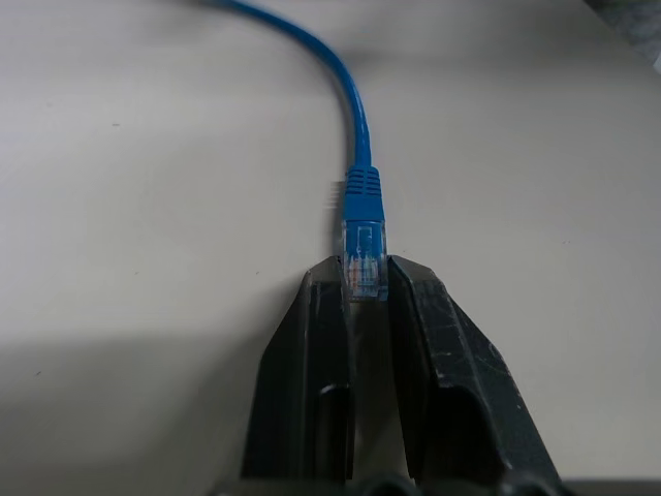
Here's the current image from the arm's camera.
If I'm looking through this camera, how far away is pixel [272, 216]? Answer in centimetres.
11.1
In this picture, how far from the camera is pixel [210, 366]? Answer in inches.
3.5
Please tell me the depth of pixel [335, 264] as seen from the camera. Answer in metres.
0.088
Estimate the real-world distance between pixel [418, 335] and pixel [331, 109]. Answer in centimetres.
9.1
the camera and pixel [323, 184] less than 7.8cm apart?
Nope
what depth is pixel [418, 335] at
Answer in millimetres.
68
